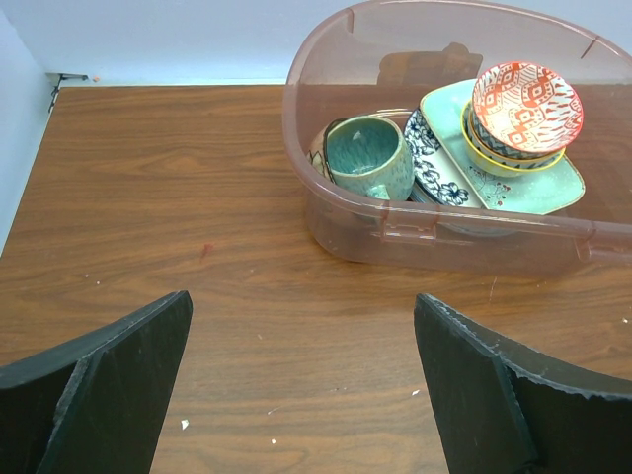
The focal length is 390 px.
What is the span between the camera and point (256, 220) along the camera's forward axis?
1.592 ft

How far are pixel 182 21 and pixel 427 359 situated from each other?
1.950ft

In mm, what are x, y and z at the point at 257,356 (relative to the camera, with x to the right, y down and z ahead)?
(-69, 123, 405)

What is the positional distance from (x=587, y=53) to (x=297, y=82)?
0.366m

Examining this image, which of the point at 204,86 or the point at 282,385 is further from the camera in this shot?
the point at 204,86

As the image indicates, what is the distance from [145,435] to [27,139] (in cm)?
58.8

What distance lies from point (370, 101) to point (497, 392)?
55.0cm

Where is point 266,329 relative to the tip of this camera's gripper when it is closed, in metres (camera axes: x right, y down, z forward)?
(-0.053, 0.072, 0.271)

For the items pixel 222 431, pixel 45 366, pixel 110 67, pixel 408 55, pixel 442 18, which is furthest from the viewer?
pixel 110 67

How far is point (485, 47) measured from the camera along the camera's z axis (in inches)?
20.17

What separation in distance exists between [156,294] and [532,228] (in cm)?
38.5

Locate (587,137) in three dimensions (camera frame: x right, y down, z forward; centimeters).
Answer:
(41.7, -16.2, 60.0)

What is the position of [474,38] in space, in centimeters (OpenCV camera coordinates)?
(20.2, -26.8, 50.5)

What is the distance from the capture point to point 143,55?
58.5 cm

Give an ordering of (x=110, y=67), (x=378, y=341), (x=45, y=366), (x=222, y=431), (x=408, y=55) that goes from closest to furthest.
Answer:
(x=45, y=366), (x=222, y=431), (x=378, y=341), (x=408, y=55), (x=110, y=67)

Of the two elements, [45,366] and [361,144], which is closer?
[45,366]

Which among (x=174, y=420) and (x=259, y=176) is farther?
(x=259, y=176)

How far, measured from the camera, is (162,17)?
0.539 m

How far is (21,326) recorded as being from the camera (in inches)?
15.87

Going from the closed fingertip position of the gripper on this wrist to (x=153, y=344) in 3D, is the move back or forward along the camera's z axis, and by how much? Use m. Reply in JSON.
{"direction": "back", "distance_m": 0.033}

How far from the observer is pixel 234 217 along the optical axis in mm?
486

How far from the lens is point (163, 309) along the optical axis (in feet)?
0.403

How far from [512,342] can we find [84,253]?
1.577ft

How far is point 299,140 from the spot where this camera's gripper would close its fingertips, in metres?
0.238

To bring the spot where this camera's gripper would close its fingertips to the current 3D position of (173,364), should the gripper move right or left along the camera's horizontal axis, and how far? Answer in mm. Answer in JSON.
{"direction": "left", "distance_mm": 43}

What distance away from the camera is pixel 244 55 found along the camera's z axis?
0.601m

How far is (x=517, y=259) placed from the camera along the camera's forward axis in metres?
0.408
